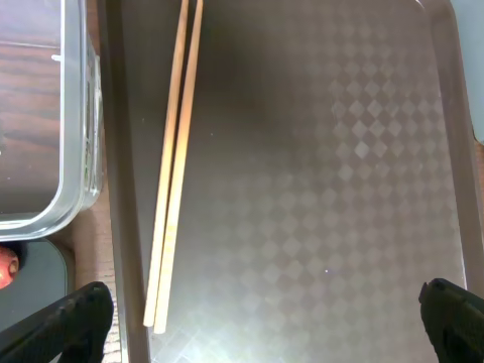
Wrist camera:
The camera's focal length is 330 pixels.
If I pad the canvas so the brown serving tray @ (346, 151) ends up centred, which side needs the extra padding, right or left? Right.
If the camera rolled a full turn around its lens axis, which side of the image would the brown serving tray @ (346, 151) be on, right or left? Right.
